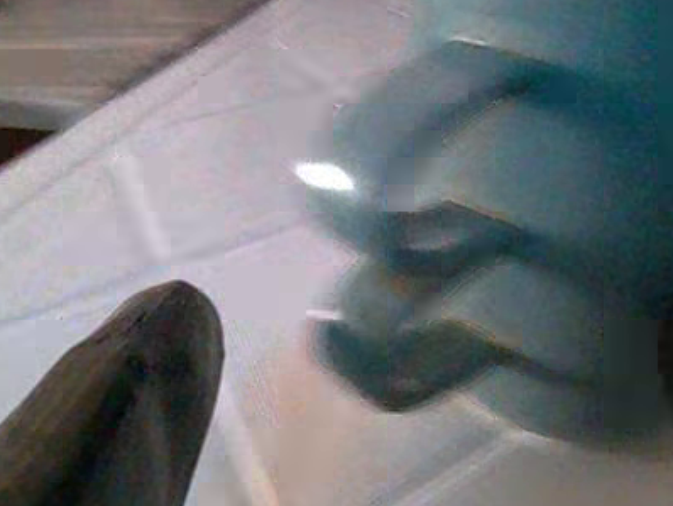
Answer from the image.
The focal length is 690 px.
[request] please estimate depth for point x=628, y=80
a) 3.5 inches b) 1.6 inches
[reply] a)
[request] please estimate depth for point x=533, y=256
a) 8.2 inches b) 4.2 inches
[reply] b)
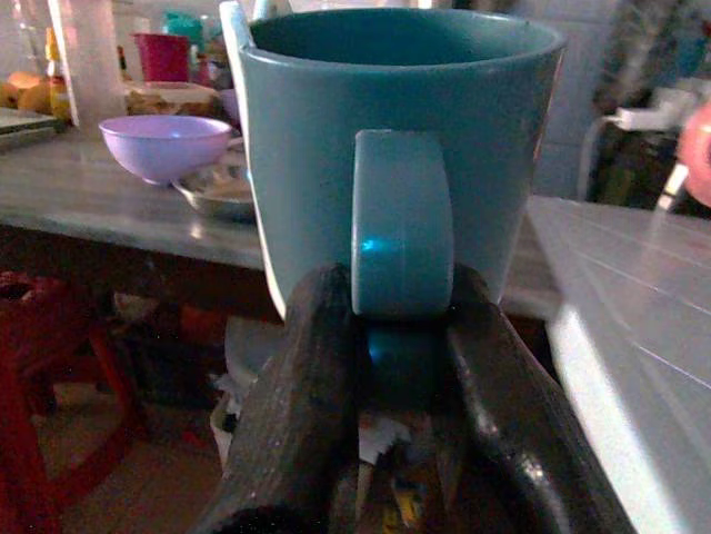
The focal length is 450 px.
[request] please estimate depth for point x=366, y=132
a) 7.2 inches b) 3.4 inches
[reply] b)
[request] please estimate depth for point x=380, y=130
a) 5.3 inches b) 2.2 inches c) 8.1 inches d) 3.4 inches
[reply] d)
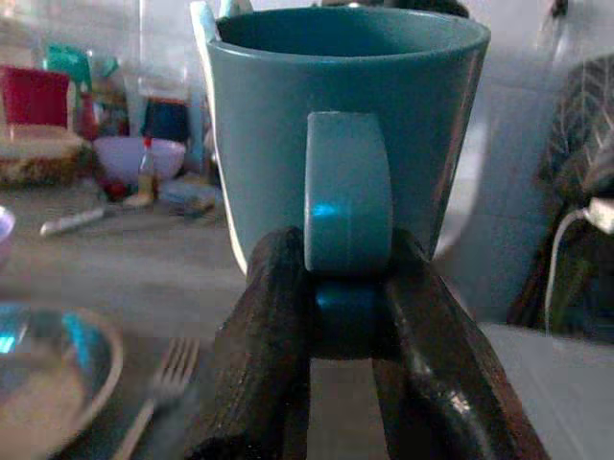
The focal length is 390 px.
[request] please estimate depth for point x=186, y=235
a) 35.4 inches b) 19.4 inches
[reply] b)
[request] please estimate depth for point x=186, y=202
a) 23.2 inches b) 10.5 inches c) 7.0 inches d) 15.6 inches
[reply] a)
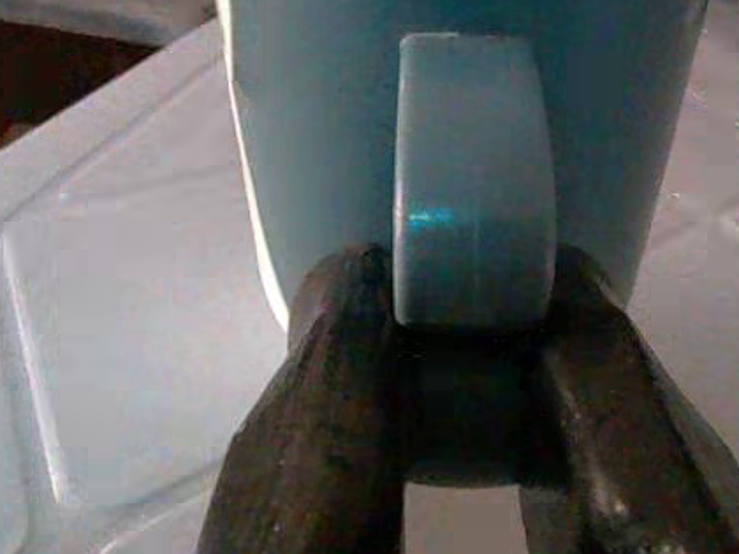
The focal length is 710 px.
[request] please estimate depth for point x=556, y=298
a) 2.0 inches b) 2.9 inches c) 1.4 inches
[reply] b)
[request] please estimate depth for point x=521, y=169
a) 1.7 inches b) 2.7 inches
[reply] b)
